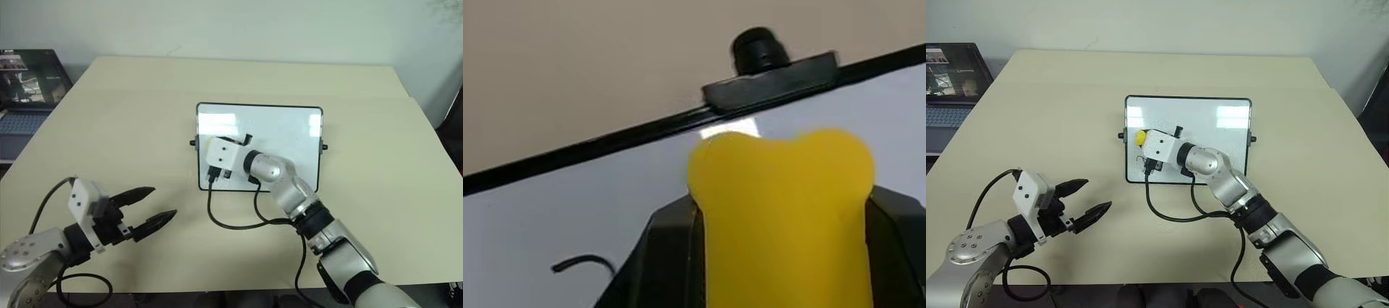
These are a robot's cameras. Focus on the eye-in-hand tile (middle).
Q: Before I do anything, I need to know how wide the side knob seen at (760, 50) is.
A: 0.012 meters
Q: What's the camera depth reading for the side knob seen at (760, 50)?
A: 0.128 meters
